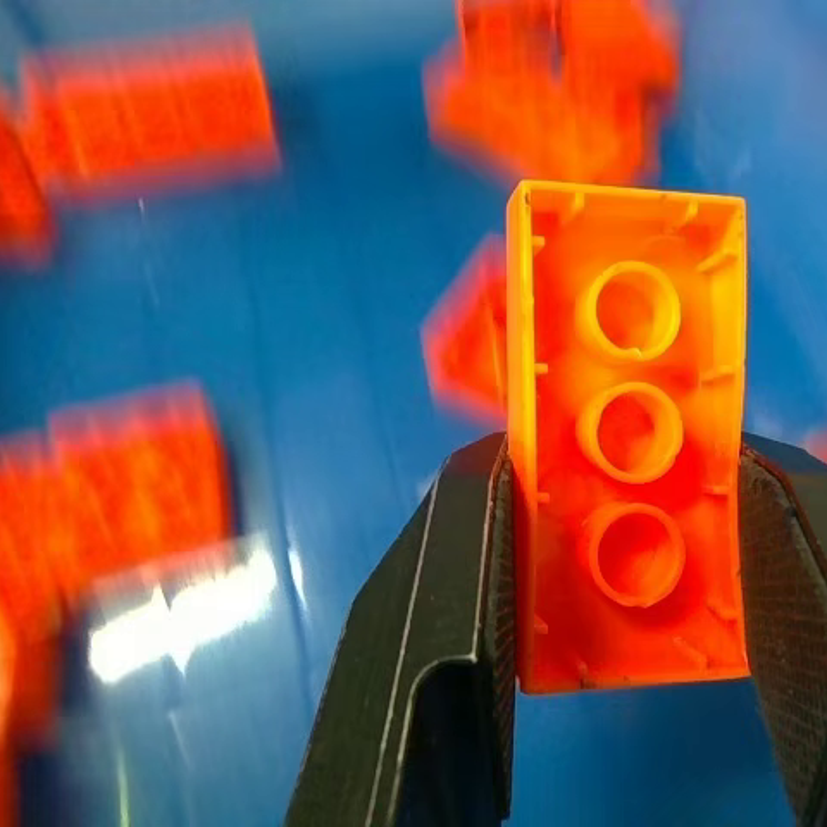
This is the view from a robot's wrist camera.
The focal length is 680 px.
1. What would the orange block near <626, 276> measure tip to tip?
Approximately 6.3 centimetres.
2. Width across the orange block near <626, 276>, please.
Approximately 3.0 centimetres.
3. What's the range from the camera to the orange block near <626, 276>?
Approximately 9.1 centimetres.
